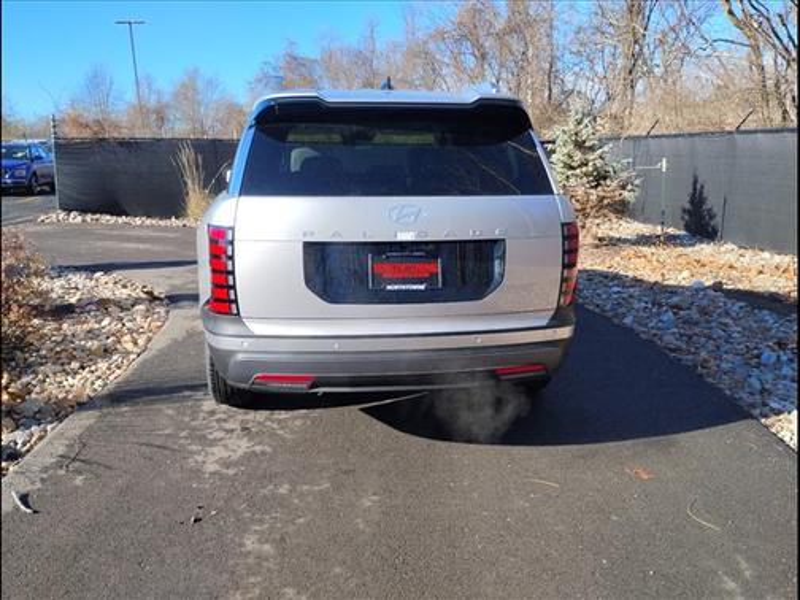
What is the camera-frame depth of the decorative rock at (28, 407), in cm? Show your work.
Edge pixels: (16, 407), (43, 407)
Real size across the line of sight ≈ 13.9 cm
Apparent size = 43 - 16 = 27 px
Focal length ≈ 650 px
Distance from the camera = focal length * real size / apparent size = 650 * 13.9 / 27 = 334.6 cm
